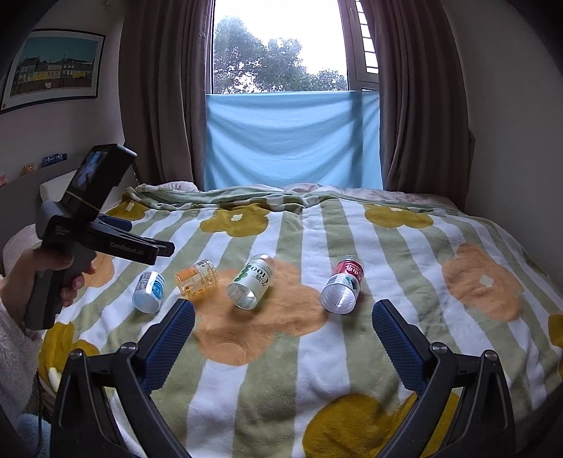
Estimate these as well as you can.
Which has more distance from the camera: the spot at (261,148) or the spot at (277,229)?
[A] the spot at (277,229)
[B] the spot at (261,148)
[B]
So how far away from us is the spot at (321,356) in this picture?
[A] 48 centimetres
[B] 27 centimetres
[B]
Is the spot at (187,79) more than 40 centimetres from where the picture was taken?
[A] Yes
[B] No
[A]
